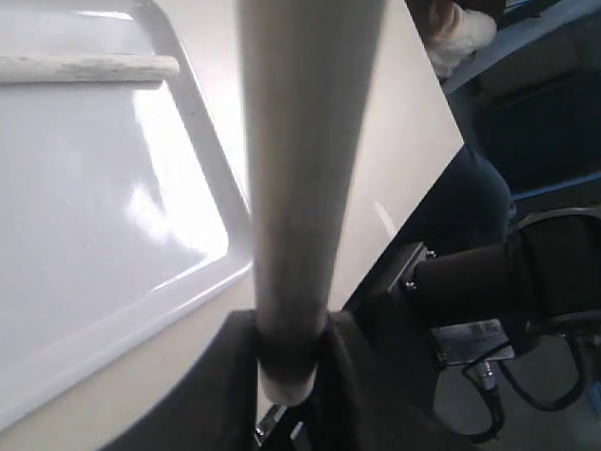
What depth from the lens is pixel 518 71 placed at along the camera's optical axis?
3.449 m

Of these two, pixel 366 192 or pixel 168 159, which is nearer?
pixel 168 159

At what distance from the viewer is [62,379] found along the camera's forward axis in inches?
9.14

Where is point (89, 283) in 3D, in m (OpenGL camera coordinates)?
(-0.102, -0.028, -0.257)

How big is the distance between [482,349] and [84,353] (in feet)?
1.104

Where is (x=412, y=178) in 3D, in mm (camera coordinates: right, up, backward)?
(136, 57, -645)

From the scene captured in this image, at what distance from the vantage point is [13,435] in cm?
21.3

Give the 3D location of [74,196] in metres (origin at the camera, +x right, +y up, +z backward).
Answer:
(-0.112, 0.014, -0.263)

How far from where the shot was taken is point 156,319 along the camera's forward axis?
0.920 ft

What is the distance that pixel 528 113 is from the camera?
3.403m

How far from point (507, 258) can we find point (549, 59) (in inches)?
132.74

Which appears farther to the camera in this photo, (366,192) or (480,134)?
(480,134)

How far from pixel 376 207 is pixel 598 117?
3190 mm

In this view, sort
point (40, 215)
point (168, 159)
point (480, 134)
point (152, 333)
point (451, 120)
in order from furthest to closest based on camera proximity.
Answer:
point (480, 134) > point (451, 120) > point (168, 159) > point (152, 333) > point (40, 215)

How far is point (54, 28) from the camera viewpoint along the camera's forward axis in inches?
11.00

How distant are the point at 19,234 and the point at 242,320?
0.561ft

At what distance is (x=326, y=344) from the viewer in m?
0.102

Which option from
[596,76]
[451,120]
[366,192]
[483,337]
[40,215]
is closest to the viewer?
[40,215]

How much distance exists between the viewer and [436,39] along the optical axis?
3.273 ft

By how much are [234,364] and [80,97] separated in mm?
237

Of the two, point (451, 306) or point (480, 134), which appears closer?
point (451, 306)

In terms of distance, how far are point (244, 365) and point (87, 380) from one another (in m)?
0.181

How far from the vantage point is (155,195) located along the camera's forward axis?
0.305 metres
